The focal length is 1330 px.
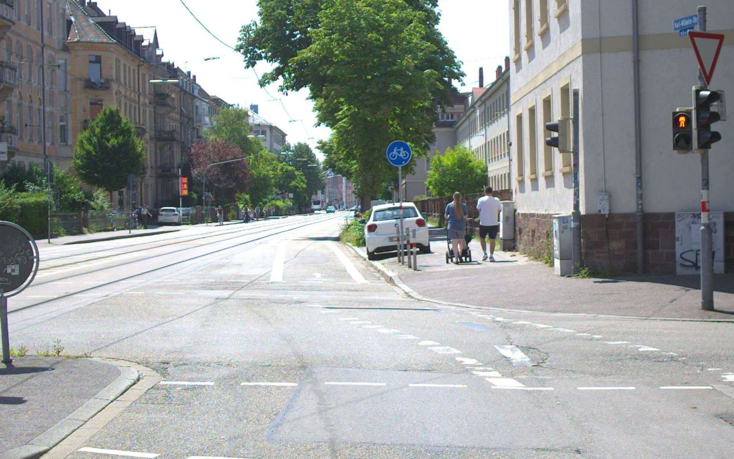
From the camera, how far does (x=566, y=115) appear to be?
26812 mm

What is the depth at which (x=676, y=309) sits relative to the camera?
741 inches

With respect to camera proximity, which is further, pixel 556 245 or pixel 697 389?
pixel 556 245

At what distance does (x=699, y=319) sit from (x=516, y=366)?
5919 millimetres

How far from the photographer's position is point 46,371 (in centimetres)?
1161

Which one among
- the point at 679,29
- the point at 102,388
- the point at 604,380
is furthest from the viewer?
the point at 679,29

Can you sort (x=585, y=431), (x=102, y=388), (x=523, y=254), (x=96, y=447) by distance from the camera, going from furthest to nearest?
(x=523, y=254)
(x=102, y=388)
(x=585, y=431)
(x=96, y=447)

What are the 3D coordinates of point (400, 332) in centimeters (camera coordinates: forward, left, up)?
(1559, -39, -119)

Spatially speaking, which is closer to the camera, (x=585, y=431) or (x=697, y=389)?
(x=585, y=431)

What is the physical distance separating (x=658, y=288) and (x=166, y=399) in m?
12.4

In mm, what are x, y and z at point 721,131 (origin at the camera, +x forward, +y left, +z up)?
(18023, -4795, 1322)

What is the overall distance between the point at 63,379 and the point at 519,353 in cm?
473

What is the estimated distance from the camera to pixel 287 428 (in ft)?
30.1

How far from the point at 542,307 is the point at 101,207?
2308 inches

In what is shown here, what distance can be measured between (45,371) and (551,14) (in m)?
19.4

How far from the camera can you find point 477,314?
61.8 feet

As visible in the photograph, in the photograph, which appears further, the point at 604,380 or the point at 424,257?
the point at 424,257

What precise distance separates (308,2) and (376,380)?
50.4 m

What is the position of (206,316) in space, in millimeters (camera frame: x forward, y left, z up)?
(18035, 2179, -1169)

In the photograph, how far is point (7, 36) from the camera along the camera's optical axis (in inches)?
3121

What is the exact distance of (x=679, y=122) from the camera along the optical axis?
22.7 meters

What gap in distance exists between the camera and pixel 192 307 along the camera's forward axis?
761 inches

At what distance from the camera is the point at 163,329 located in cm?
1593
